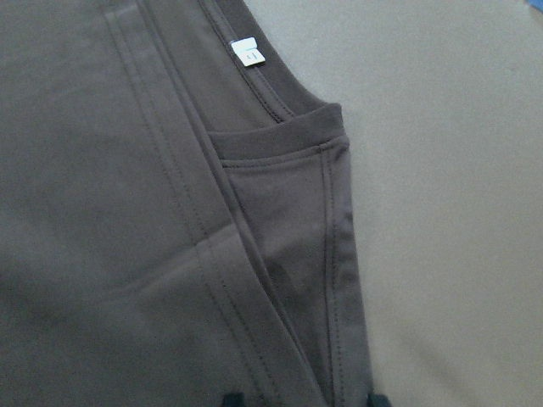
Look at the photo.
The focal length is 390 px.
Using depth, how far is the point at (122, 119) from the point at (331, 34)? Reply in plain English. About 0.125 m apart.
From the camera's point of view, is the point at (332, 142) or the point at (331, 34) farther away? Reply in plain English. My answer is the point at (331, 34).
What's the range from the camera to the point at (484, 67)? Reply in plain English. 0.211 m or so.
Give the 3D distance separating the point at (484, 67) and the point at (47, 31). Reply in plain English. Just about 0.249 m.
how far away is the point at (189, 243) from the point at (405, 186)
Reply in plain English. Roughly 0.105 m.
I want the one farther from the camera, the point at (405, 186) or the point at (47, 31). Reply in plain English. The point at (47, 31) is further.
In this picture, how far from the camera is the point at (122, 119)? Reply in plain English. Close to 0.206 m.
